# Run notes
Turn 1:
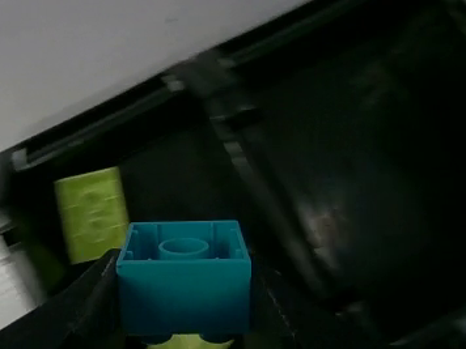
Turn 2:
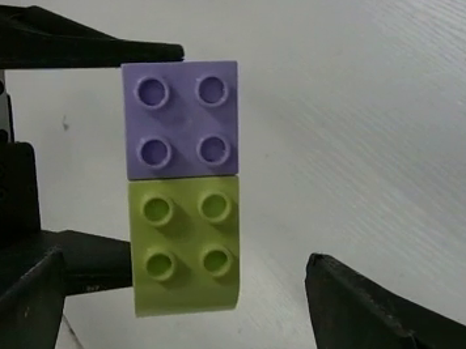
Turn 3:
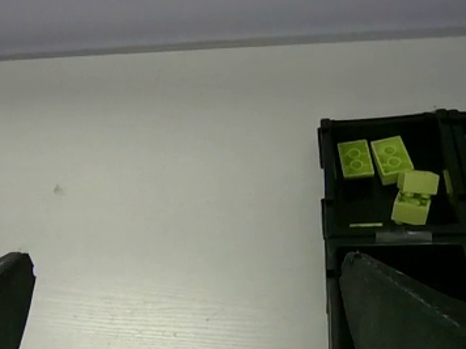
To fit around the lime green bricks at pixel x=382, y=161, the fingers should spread 4 cm.
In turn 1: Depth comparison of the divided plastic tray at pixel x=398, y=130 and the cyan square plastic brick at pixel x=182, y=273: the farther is the divided plastic tray.
